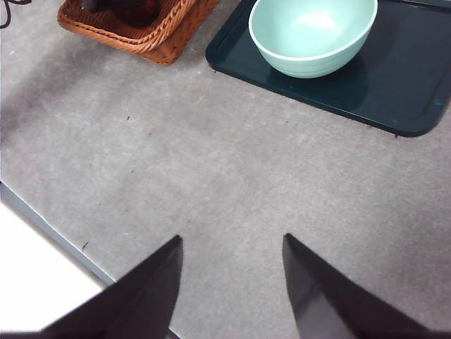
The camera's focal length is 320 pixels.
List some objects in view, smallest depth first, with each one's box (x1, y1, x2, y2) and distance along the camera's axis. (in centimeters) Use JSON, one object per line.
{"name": "black tray", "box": [206, 0, 451, 136], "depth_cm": 31.3}
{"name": "brown wicker basket", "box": [58, 0, 218, 65], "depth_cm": 35.5}
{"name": "mint green bowl", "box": [249, 0, 378, 78], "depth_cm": 36.3}

